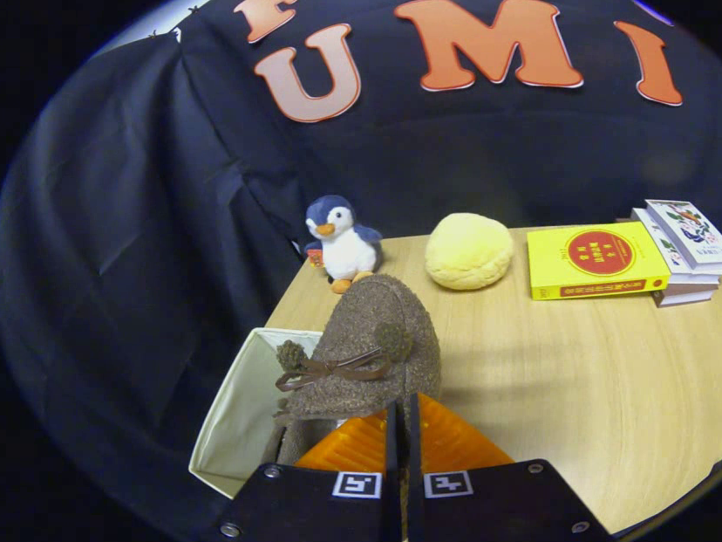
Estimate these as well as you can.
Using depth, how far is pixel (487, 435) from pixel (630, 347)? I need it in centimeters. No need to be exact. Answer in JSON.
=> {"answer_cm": 27}
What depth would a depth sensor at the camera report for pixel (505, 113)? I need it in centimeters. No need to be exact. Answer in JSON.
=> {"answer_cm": 48}
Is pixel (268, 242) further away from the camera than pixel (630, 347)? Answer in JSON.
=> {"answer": true}
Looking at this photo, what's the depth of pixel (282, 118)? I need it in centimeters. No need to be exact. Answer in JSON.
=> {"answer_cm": 72}
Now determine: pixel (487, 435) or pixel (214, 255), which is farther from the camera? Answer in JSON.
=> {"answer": "pixel (214, 255)"}
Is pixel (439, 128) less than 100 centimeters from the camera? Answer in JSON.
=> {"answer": true}
